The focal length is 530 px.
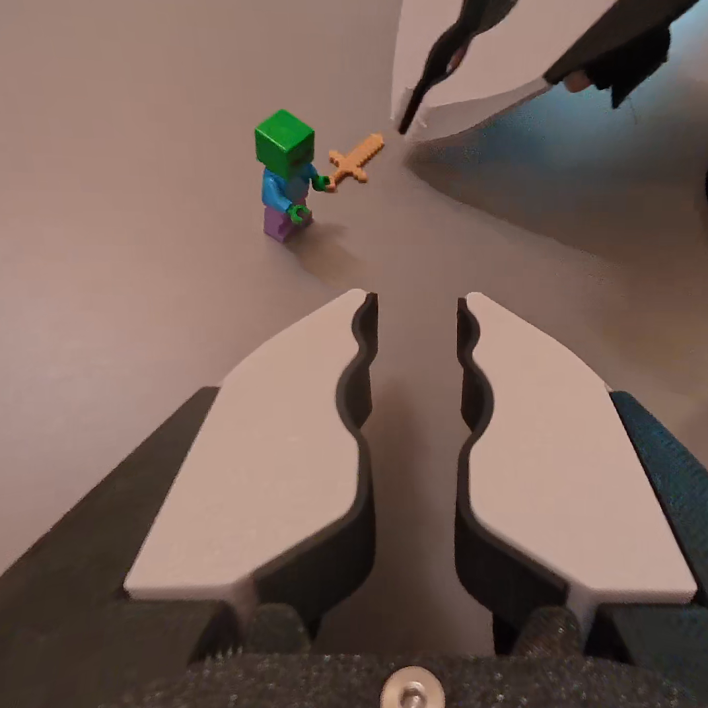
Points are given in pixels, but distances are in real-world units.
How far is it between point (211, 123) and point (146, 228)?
51 millimetres

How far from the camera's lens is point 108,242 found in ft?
0.583

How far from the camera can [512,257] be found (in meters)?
0.193

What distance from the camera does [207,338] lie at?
168 mm

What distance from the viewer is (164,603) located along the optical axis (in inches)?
2.57

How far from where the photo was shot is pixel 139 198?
185 millimetres

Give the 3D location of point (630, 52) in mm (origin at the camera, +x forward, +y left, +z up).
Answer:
(157, -89, 98)

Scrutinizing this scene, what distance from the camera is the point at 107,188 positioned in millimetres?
186

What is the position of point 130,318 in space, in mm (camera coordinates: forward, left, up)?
(168, 65, 12)

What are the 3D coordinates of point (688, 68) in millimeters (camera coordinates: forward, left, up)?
(255, -177, 153)

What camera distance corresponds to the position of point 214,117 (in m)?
0.203

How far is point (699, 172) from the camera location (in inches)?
8.81

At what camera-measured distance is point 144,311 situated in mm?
169
